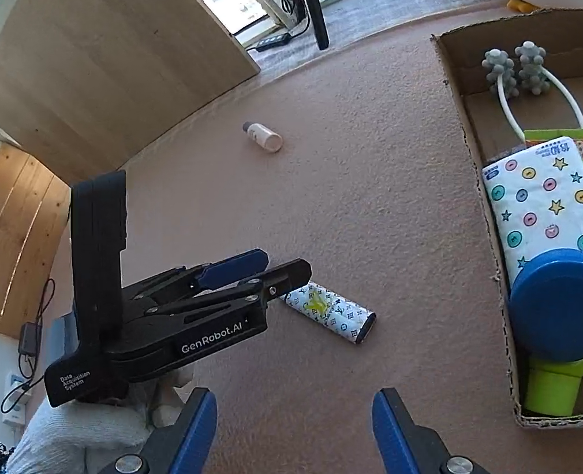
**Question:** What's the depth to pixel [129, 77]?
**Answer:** around 51.4cm

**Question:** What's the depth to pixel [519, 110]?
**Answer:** around 22.0cm

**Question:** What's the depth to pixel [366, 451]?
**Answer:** around 17.9cm

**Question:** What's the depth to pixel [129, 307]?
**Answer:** around 18.8cm

